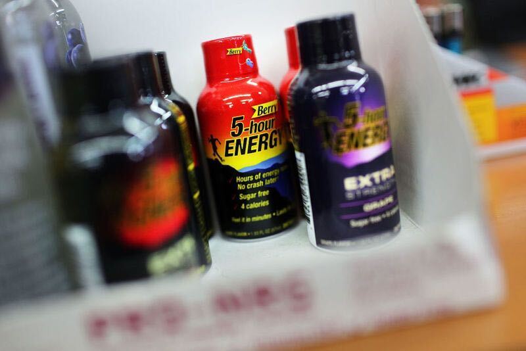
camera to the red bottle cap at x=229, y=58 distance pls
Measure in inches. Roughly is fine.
14 inches
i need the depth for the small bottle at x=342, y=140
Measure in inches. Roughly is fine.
12 inches
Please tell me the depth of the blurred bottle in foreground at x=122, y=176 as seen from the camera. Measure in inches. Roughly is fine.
11 inches
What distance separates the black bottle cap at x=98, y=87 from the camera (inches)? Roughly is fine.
11 inches
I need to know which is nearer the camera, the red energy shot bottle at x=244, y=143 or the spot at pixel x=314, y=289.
the spot at pixel x=314, y=289
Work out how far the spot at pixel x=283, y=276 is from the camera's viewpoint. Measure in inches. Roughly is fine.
10 inches
